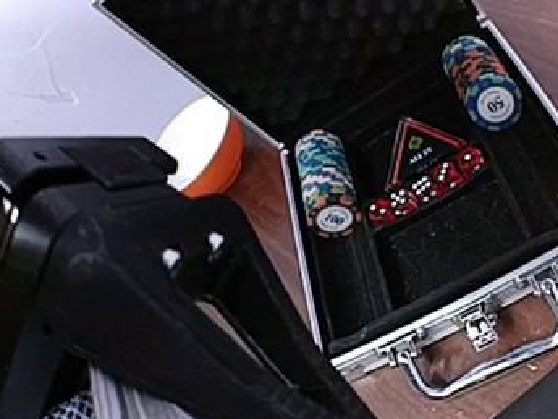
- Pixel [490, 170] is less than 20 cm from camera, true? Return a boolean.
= False
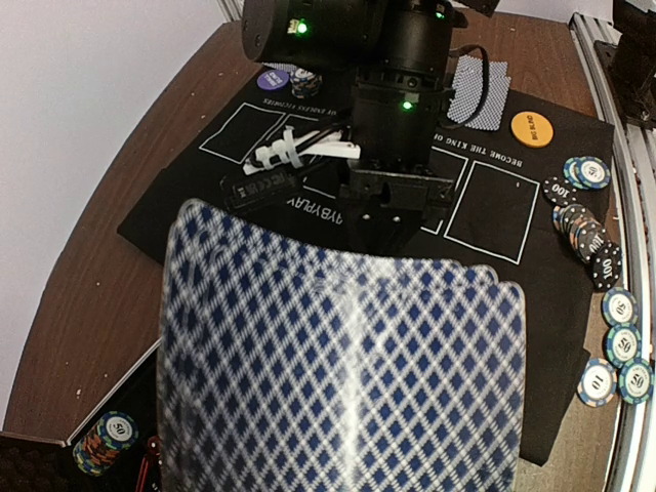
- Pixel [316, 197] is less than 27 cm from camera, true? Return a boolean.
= False
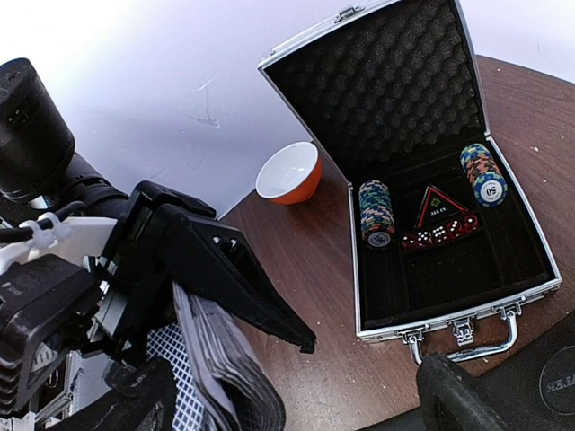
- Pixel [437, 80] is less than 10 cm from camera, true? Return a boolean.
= False
